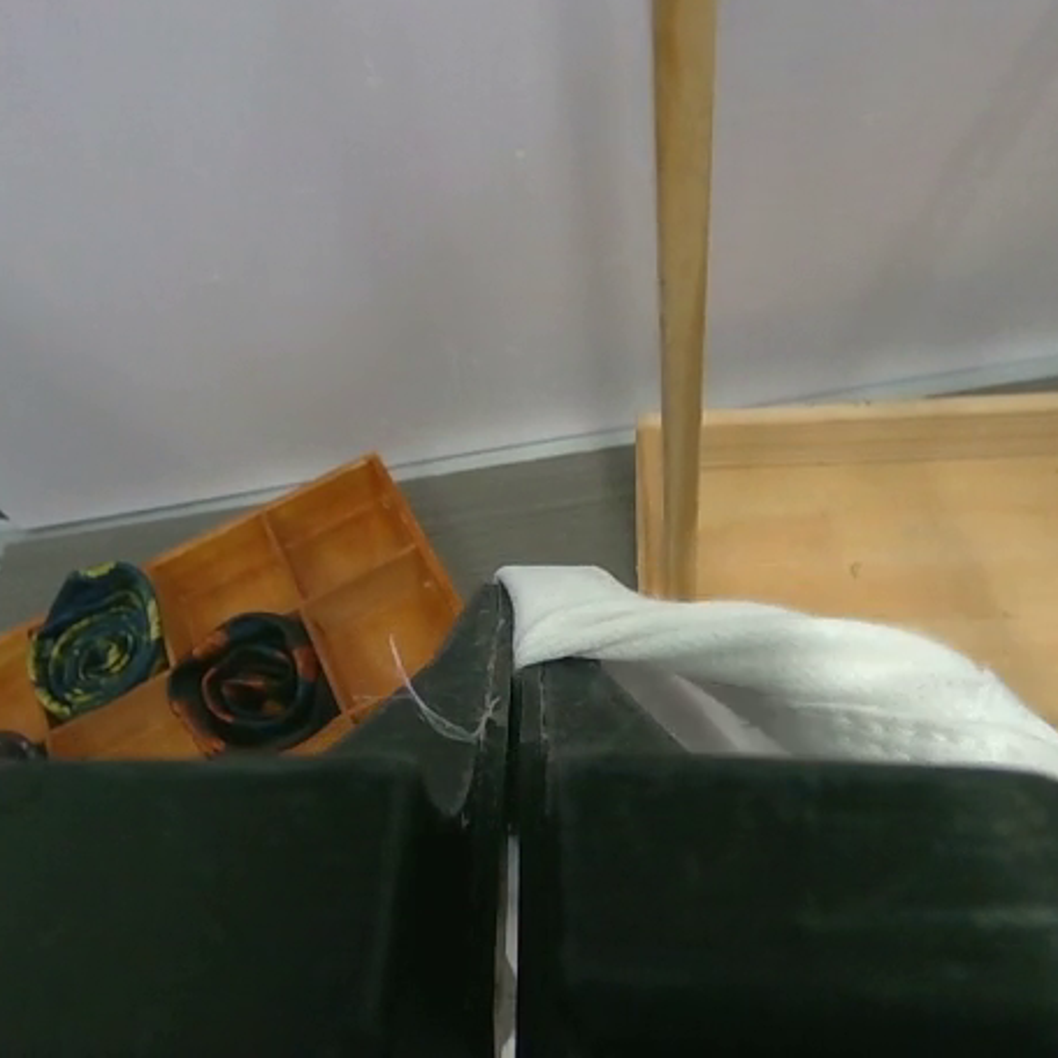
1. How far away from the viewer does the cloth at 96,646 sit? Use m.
0.572 metres
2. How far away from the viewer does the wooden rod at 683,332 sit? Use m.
0.333 metres
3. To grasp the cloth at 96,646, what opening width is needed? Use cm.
8.6 centimetres
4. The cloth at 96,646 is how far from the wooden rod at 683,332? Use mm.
435 millimetres
